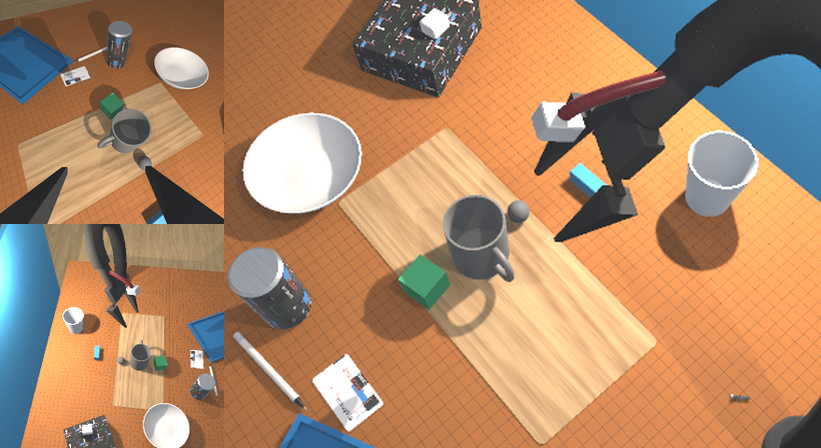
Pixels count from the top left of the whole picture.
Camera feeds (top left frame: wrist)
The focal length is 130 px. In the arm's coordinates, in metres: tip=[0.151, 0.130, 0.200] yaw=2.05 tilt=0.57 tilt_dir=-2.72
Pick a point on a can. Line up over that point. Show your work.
Can: at (118, 43)
Spot straight below the gripper: (103, 171)
Offset right in the image ≈ 0.039 m
Offset up in the image ≈ 0.317 m
Image right, in the arm's axes = (cos(yaw), sin(yaw)) = (cos(2.05), sin(2.05)) = (-0.461, 0.887)
Image up, in the arm's axes = (-sin(yaw), cos(yaw)) = (-0.887, -0.461)
Move = offset right × image right + offset up × image up = 0.039 × (-0.461, 0.887) + 0.317 × (-0.887, -0.461) = (-0.299, -0.112) m
Target = tip + move = (0.151, 0.130) + (-0.299, -0.112) = (-0.148, 0.018) m
Length of the move = √((-0.299)² + (-0.112)²) = 0.319 m
Lined up already (within 0.02 m)? 0.319 ≥ 0.02, so no
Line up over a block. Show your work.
Block: at (156, 219)
Spot straight below the gripper: (103, 171)
Offset right in the image ≈ 0.105 m
Offset up in the image ≈ -0.088 m
Image right, in the arm's axes = (cos(yaw), sin(yaw)) = (cos(2.05), sin(2.05)) = (-0.461, 0.887)
Image up, in the arm's axes = (-sin(yaw), cos(yaw)) = (-0.887, -0.461)
Move = offset right × image right + offset up × image up = 0.105 × (-0.461, 0.887) + (-0.088) × (-0.887, -0.461) = (0.030, 0.134) m
Target = tip + move = (0.151, 0.130) + (0.030, 0.134) = (0.181, 0.264) m
Length of the move = √(0.030² + 0.134²) = 0.137 m
Lined up already (within 0.02 m)? 0.137 ≥ 0.02, so no
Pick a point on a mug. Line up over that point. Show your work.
Mug: at (128, 131)
Spot straight below the gripper: (103, 171)
Offset right in the image ≈ 0.065 m
Offset up in the image ≈ 0.097 m
Image right, in the arm's axes = (cos(yaw), sin(yaw)) = (cos(2.05), sin(2.05)) = (-0.461, 0.887)
Image up, in the arm's axes = (-sin(yaw), cos(yaw)) = (-0.887, -0.461)
Move = offset right × image right + offset up × image up = 0.065 × (-0.461, 0.887) + 0.097 × (-0.887, -0.461) = (-0.116, 0.013) m
Target = tip + move = (0.151, 0.130) + (-0.116, 0.013) = (0.035, 0.143) m
Length of the move = √((-0.116)² + 0.013²) = 0.117 m
Lined up already (within 0.02 m)? 0.117 ≥ 0.02, so no
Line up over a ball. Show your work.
Ball: at (144, 162)
Spot straight below the gripper: (103, 171)
Offset right in the image ≈ 0.091 m
Offset up in the image ≈ 0.016 m
Image right, in the arm's axes = (cos(yaw), sin(yaw)) = (cos(2.05), sin(2.05)) = (-0.461, 0.887)
Image up, in the arm's axes = (-sin(yaw), cos(yaw)) = (-0.887, -0.461)
Move = offset right × image right + offset up × image up = 0.091 × (-0.461, 0.887) + 0.016 × (-0.887, -0.461) = (-0.056, 0.073) m
Target = tip + move = (0.151, 0.130) + (-0.056, 0.073) = (0.095, 0.203) m
Length of the move = √((-0.056)² + 0.073²) = 0.092 m
Lined up already (within 0.02 m)? 0.092 ≥ 0.02, so no
